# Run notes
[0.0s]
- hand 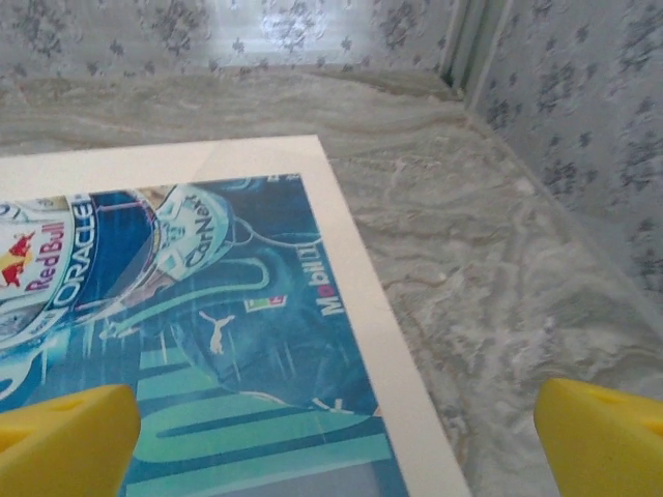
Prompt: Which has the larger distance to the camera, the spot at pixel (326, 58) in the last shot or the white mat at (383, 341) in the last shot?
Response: the spot at pixel (326, 58) in the last shot

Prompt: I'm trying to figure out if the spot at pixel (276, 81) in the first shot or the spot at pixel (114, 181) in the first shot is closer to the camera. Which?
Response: the spot at pixel (114, 181) in the first shot

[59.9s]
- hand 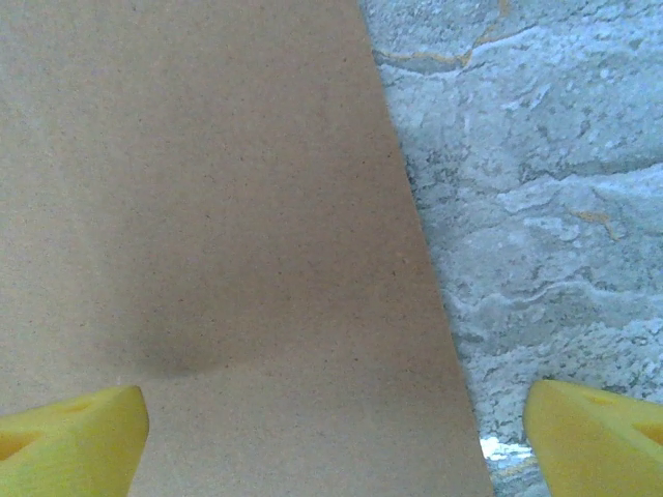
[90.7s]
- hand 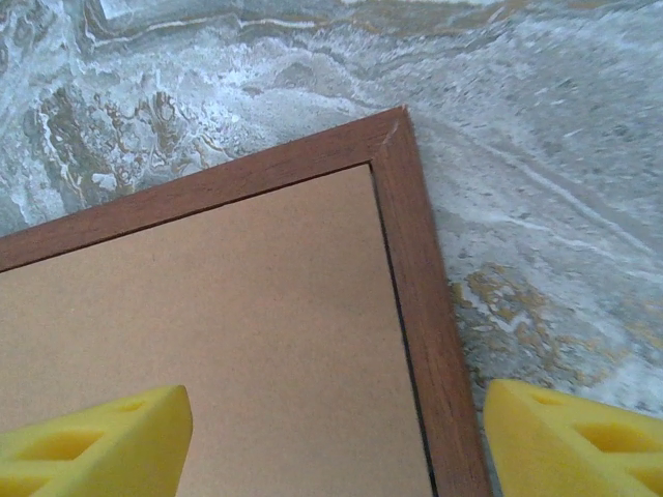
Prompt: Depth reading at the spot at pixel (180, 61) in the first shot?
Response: 40.9 cm

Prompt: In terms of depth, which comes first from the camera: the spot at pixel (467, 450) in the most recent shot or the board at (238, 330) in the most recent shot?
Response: the spot at pixel (467, 450) in the most recent shot

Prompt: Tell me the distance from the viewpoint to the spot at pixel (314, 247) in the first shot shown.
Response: 24.9 cm

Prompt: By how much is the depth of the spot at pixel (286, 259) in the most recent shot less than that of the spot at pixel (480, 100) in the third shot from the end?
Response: 31.4 cm

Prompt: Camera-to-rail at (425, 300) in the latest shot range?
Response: 13.5 cm

